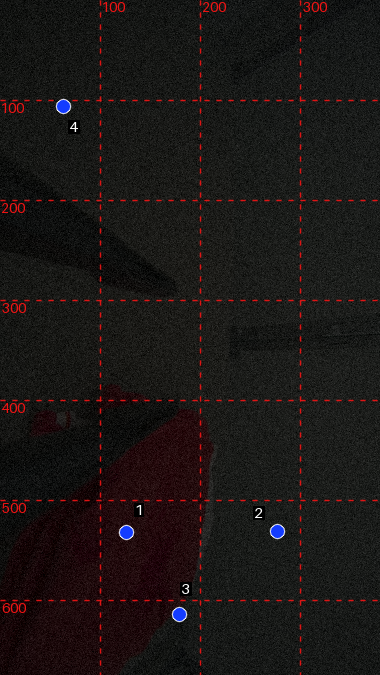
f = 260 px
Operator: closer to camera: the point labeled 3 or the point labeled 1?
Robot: The point labeled 1 is nearer the lens.
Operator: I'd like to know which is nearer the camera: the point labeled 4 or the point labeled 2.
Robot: The point labeled 4 is closer.
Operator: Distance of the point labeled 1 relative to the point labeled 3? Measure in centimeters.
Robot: approx 27.5 cm
